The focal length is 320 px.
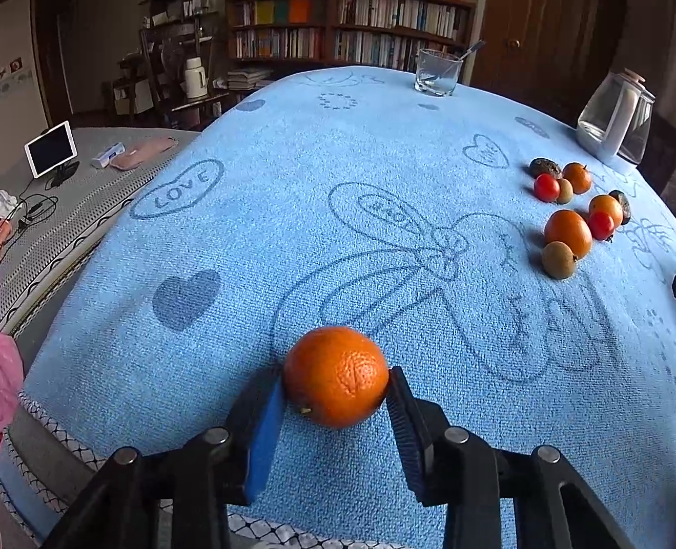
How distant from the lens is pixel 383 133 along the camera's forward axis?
0.30m

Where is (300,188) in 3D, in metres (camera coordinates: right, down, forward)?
(-0.026, -0.061, 0.215)

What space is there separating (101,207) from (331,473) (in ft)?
3.36

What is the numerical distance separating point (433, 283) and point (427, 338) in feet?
0.12

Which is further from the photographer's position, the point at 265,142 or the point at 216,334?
the point at 265,142

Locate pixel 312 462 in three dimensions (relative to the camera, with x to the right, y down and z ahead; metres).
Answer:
(-0.010, 0.070, 0.102)

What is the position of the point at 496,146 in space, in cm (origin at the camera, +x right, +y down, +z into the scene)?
(19.1, -15.8, 32.4)

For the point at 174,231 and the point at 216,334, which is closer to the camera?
the point at 216,334

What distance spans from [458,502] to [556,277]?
0.19 m

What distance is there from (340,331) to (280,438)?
0.05m

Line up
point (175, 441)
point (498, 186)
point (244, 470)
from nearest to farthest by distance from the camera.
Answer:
point (244, 470)
point (175, 441)
point (498, 186)

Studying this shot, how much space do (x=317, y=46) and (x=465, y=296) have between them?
2.09 meters

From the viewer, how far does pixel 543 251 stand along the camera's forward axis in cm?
19.0

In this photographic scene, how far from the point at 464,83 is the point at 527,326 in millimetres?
1939

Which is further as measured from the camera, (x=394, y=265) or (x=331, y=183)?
(x=331, y=183)

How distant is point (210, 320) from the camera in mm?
139

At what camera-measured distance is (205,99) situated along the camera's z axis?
4.916ft

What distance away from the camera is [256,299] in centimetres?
15.0

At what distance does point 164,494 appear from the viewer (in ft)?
0.19

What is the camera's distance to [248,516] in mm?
84

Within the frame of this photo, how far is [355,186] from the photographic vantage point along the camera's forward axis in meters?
0.23

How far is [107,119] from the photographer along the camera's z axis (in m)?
2.46

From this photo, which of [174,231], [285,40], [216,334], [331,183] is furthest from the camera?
[285,40]
